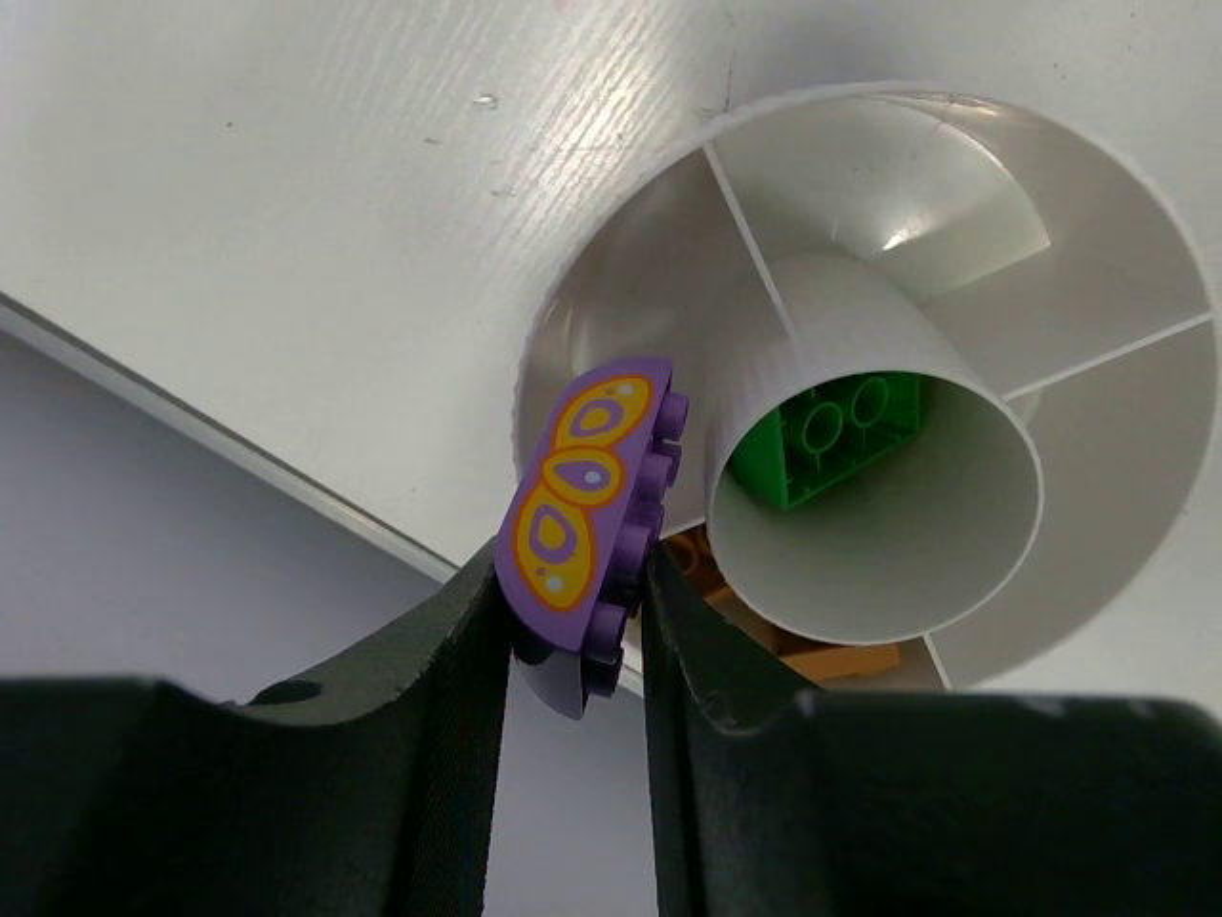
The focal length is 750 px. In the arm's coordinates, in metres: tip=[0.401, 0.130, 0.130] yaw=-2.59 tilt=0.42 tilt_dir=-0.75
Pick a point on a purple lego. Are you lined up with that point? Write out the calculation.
Purple lego: pixel (579, 535)
Spot straight below the gripper: (578, 552)
Offset right in the picture ≈ 0.004 m
Offset up in the picture ≈ 0.016 m
Picture right, in the arm's axes = (cos(yaw), sin(yaw)) = (cos(-2.59), sin(-2.59)) = (-0.852, -0.524)
Picture up, in the arm's axes = (-sin(yaw), cos(yaw)) = (0.524, -0.852)
Move = offset right × picture right + offset up × picture up = 0.004 × (-0.852, -0.524) + 0.016 × (0.524, -0.852) = (0.005, -0.016) m
Goal = tip + move = (0.401, 0.130) + (0.005, -0.016) = (0.406, 0.114) m
Length of the move = √(0.005² + (-0.016)²) = 0.017 m
Lined up (within 0.02 m)? 0.017 < 0.02, so yes
